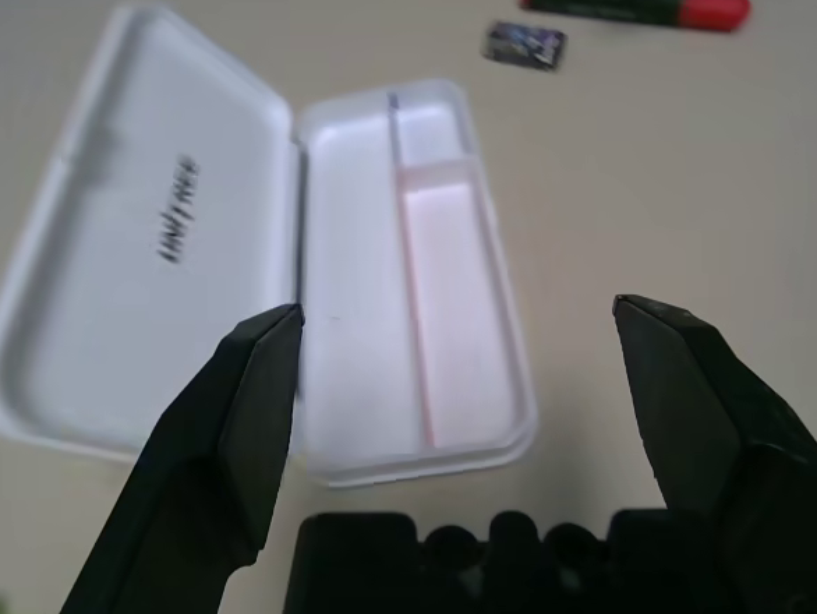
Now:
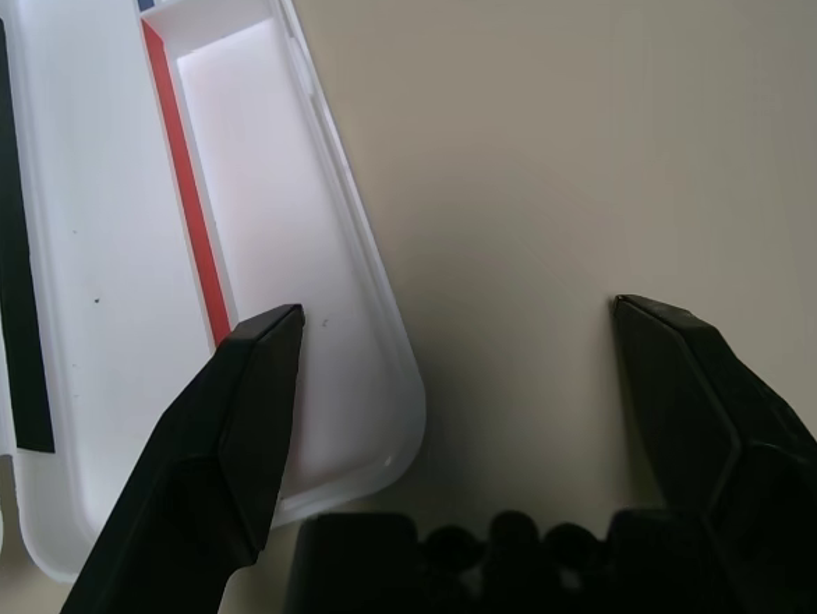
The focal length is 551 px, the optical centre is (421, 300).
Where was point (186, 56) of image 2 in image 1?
[412, 194]
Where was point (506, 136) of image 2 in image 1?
[608, 270]
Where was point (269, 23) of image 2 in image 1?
[469, 186]
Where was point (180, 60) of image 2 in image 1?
[408, 196]
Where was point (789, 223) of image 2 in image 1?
[782, 350]
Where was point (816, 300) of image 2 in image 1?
[794, 397]
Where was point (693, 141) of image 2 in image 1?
[725, 293]
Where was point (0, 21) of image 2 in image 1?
[306, 156]
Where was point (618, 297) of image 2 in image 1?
on the gripper
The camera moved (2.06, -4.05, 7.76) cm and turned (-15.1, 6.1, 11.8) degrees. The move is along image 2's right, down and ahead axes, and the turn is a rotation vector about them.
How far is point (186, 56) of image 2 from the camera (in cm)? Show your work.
In image 1: (412, 194)
Lens distortion: small
Corrected for the turn = (412, 194) rotated by (15.1, -6.1, -11.8) degrees = (310, 41)
Shift in x = 310 − 186 = 124 px
Pixels from centre = 310 − 421 = -111 px
Depth = (focal length × move right − pixels from centre × move ahead) / shift = (551 × 2.06 − (-111) × 7.76) / 124 = (1135.06 − (-861.36)) / 124 = 1996.42 / 124 = 16.1 cm
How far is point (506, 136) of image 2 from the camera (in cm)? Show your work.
In image 1: (608, 270)
Lens distortion: small
Corrected for the turn = (608, 270) rotated by (15.1, -6.1, -11.8) degrees = (528, 89)
Shift in y = 89 − 136 = -47 px
Pixels from centre = 89 − 300 = -211 px
Depth = (focal length × move down − pixels from centre × move ahead) / shift = (551 × (-4.05) − (-211) × 7.76) / (-47) = (-2231.55 − (-1637.36)) / (-47) = -594.19 / (-47) = 12.6 cm
